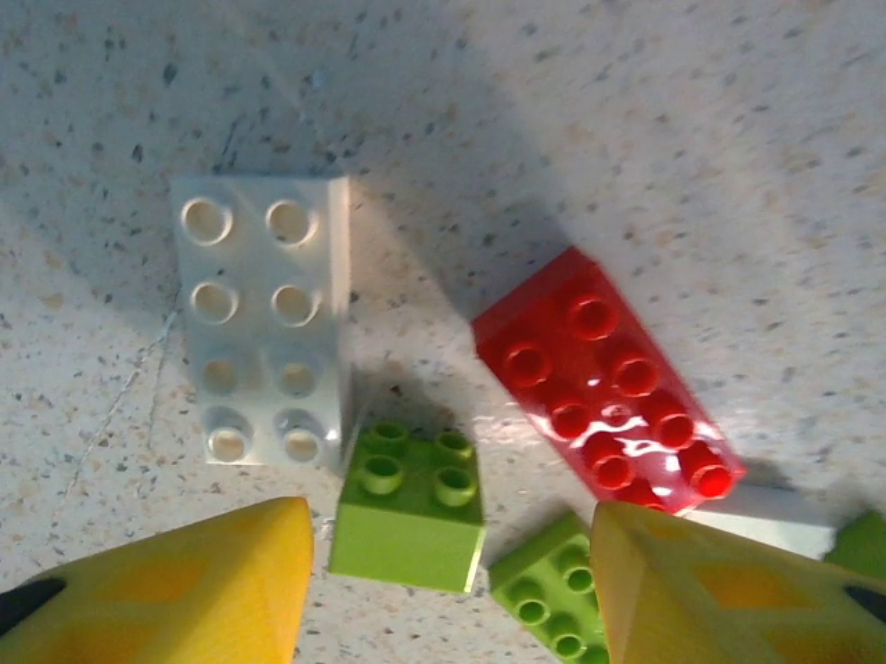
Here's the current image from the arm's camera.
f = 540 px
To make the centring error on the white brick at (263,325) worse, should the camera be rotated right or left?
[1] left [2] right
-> [2] right
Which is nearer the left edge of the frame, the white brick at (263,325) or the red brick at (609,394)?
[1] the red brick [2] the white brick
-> [2] the white brick
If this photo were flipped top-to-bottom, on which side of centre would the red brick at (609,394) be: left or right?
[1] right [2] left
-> [1] right
